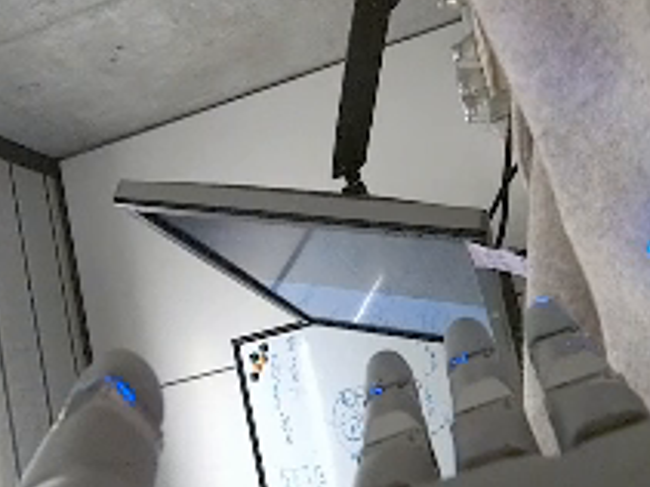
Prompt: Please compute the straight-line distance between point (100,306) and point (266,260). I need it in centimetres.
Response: around 186.9 cm

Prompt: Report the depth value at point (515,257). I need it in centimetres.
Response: around 60.0 cm

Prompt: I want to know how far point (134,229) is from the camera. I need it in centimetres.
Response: around 253.2 cm

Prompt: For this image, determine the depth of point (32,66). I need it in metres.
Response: around 2.022 m

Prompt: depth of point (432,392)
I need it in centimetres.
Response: around 198.5 cm

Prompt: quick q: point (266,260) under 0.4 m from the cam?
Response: no

